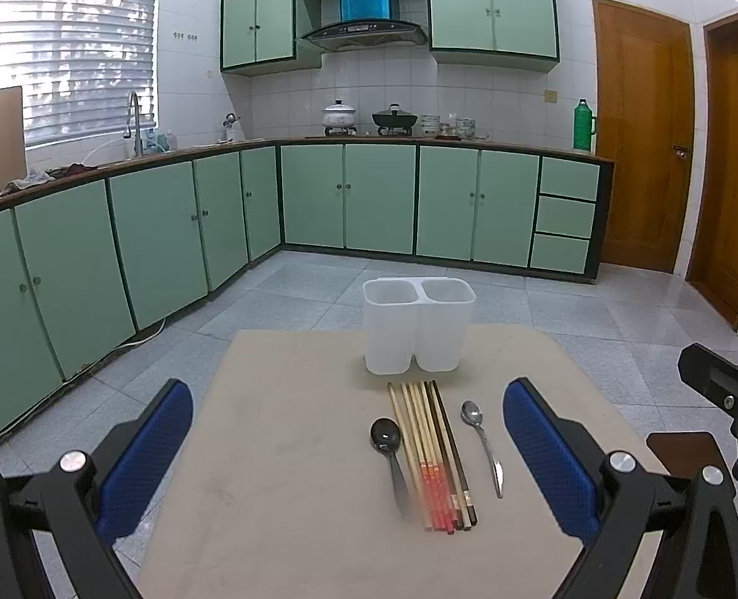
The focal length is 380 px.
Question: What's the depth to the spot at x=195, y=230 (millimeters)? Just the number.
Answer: 1641

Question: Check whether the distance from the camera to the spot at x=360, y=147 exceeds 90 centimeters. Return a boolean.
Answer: true

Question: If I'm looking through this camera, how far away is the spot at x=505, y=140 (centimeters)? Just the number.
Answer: 235.3

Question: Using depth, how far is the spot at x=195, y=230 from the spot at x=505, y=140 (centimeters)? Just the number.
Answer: 207.3

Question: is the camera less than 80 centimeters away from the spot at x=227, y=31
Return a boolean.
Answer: false

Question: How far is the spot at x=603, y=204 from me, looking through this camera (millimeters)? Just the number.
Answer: 1847

